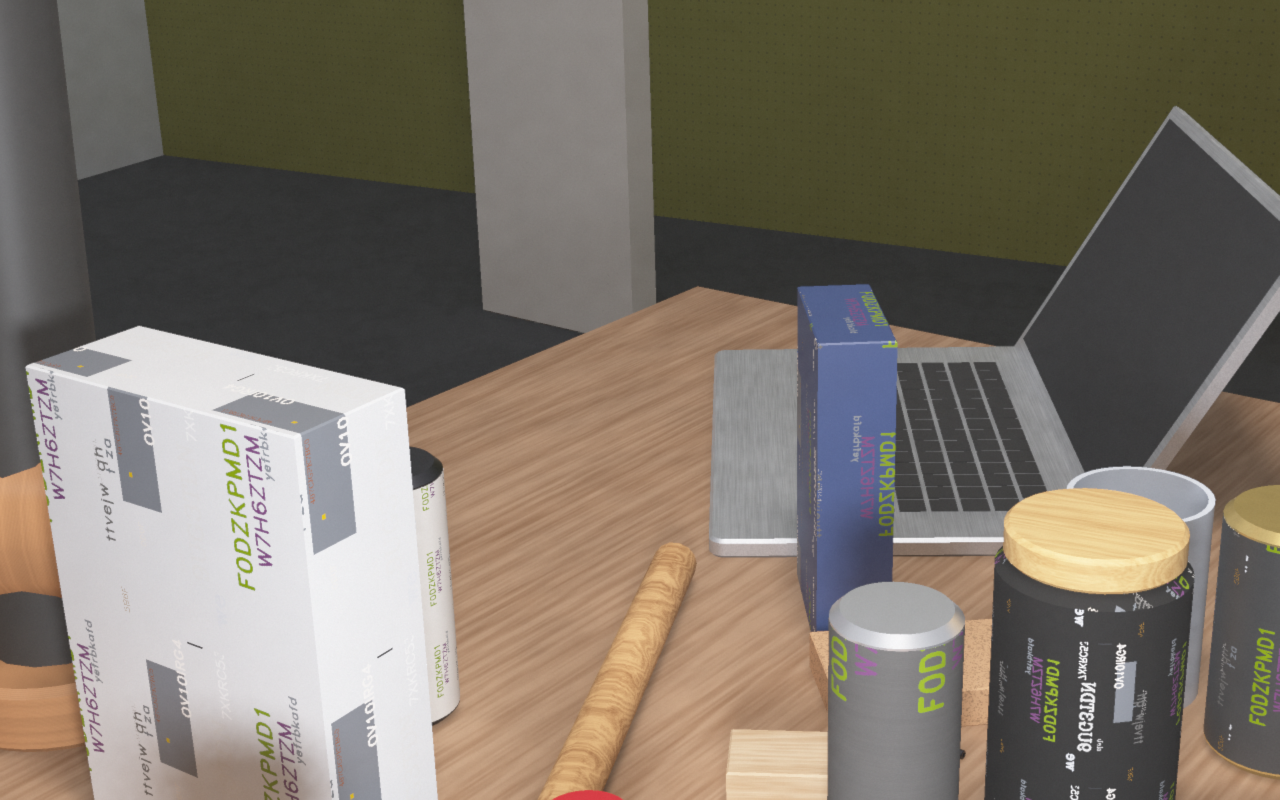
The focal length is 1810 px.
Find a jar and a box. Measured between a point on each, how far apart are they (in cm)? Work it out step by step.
Jar: at (1088, 649), depth ≈ 71.1 cm
Box: at (843, 445), depth ≈ 90.6 cm
Gap across the image ≈ 10.6 cm
Depth gap = 90.6 - 71.1 = 19.5 cm
Distance = √(gap across the image² + depth gap²) = √(10.6² + 19.5²) = 22.2 cm
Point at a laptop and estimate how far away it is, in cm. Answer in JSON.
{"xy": [1049, 393], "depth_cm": 123.9}
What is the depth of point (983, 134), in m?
3.822
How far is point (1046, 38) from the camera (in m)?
3.687
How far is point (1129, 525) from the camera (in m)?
0.730
